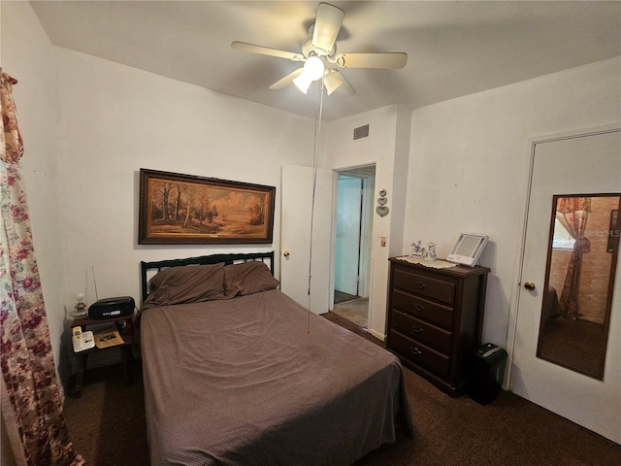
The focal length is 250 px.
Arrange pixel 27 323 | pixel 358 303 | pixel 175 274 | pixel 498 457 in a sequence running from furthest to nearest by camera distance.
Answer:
1. pixel 358 303
2. pixel 175 274
3. pixel 498 457
4. pixel 27 323

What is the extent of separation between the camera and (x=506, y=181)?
2230mm

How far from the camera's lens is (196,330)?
1.86 m

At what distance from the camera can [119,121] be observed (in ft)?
7.45

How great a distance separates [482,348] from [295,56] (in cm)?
276

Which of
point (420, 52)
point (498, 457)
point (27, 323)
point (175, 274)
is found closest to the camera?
point (27, 323)

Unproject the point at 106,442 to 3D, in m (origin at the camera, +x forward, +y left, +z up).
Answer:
(1.58, 1.30, -1.33)

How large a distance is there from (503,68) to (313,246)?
2565 mm

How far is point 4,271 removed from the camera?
43.8 inches

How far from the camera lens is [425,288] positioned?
7.57 ft

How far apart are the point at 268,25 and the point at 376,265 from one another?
2510 millimetres

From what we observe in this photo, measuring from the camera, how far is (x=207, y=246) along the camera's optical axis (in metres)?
2.76

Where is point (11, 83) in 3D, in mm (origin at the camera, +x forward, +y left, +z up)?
(1185, 1420, 706)

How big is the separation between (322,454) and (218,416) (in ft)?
1.84

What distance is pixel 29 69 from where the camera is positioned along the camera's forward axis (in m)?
1.57

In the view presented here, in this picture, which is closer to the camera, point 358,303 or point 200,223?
point 200,223

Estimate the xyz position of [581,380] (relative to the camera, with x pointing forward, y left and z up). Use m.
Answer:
(1.86, -2.02, -1.10)

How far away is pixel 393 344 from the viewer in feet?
8.59

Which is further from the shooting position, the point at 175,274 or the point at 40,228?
the point at 175,274

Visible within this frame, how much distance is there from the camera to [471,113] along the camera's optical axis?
244 cm

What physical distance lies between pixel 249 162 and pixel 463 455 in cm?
314

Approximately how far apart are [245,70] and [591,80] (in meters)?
2.71
